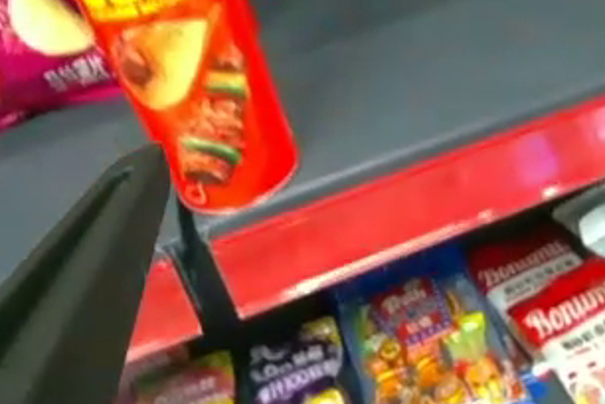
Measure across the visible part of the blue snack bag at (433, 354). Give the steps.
Real size: about 15.0 cm
Endpoints: (361, 380), (497, 332)
Size in pixels = sqrt((497 - 361)^2 + (380 - 332)^2) = 144 px
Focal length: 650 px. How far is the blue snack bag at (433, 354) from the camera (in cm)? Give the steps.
Distance = focal length * real size / size in pixels = 650 * 15.0 / 144 = 67.7 cm
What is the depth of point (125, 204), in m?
0.105
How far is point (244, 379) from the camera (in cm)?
71.9
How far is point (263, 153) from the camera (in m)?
0.300
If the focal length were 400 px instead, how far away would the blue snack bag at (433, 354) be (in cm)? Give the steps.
Distance = focal length * real size / size in pixels = 400 * 15.0 / 144 = 41.7 cm
